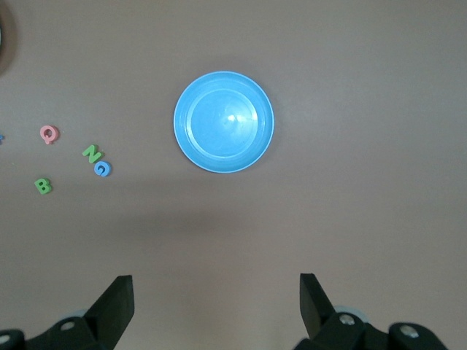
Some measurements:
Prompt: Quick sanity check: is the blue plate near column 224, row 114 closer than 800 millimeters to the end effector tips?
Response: yep

